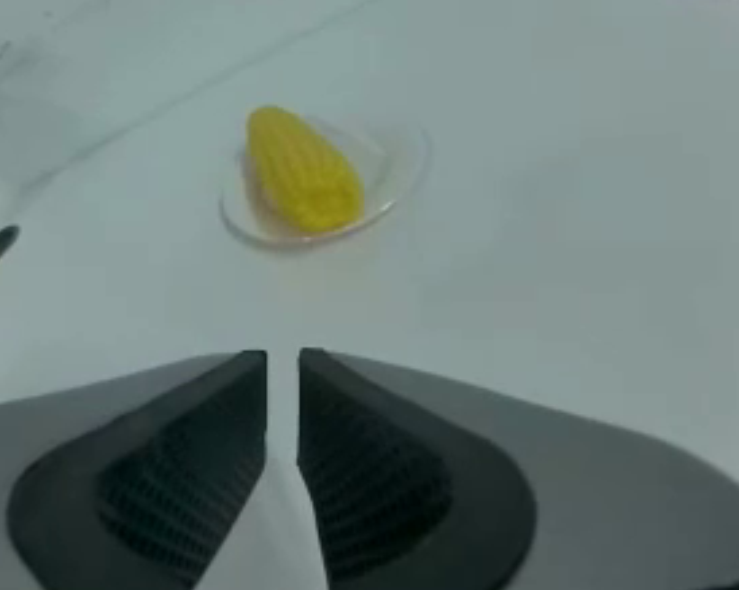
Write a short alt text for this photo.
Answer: A robot gripper with dark ridged fingers faces a yellow corn cob on a clear plate.
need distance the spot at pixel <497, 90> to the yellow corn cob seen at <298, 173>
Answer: Roughly 19.7 centimetres.
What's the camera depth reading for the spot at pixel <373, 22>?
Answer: Around 46.9 centimetres.
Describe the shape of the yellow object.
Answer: It is elongated and tapers toward a rounded tip, with a wider, blunt end.
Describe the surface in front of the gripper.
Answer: It is a smooth, plain, whitish surface with a faint line running diagonally across the upper left.
